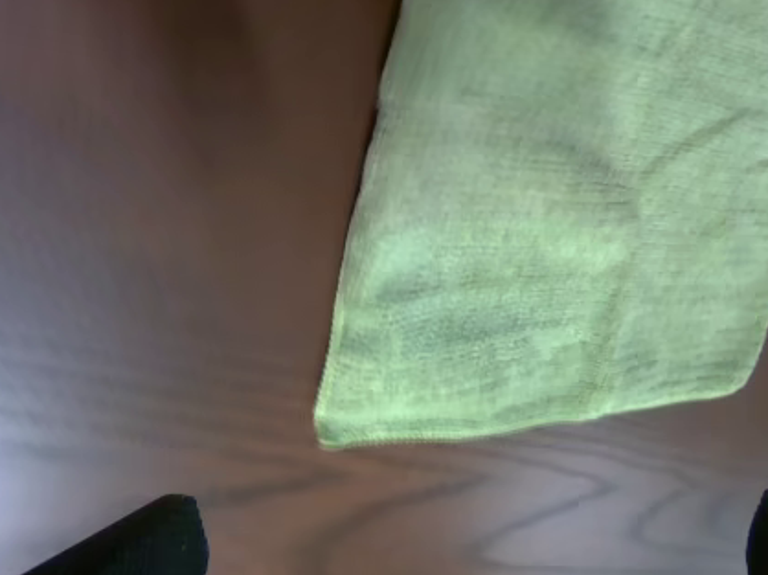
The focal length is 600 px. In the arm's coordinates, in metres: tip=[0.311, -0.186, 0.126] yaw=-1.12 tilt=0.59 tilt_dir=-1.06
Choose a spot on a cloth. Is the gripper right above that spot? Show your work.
Cloth: at (610, 107)
Going straight down, the gripper lands at: (237, 268)
Offset right in the picture ≈ 0.163 m
Offset up in the picture ≈ 0.045 m
Picture right, in the arm's axes = (cos(yaw), sin(yaw)) = (cos(-1.12), sin(-1.12)) = (0.436, -0.900)
Picture up, in the arm's axes = (-sin(yaw), cos(yaw)) = (0.900, 0.436)
Move = offset right × picture right + offset up × picture up = 0.163 × (0.436, -0.900) + 0.045 × (0.900, 0.436) = (0.112, -0.127) m
New position = tip + move = (0.311, -0.186) + (0.112, -0.127) = (0.423, -0.313) m
Distance to move = √(0.112² + (-0.127)²) = 0.169 m
Lined up (within 0.02 m)? 0.169 ≥ 0.02, so no
